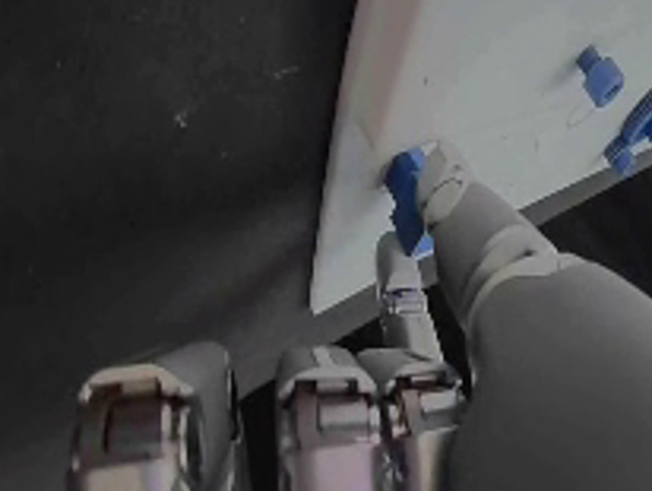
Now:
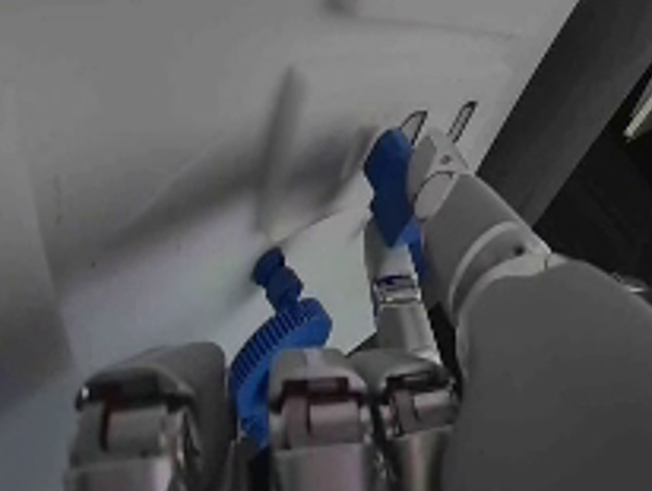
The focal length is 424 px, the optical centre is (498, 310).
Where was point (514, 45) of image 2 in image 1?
out of view
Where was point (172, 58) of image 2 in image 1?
out of view
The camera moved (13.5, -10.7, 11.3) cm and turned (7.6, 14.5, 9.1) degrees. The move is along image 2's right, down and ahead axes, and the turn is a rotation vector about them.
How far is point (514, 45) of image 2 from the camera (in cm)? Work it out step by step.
Match in image 1: out of view, so can't triangulate
Depth by eye ~ 18.6 cm
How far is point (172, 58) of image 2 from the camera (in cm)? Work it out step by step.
Match in image 1: out of view, so can't triangulate
Depth by eye ~ 6.4 cm
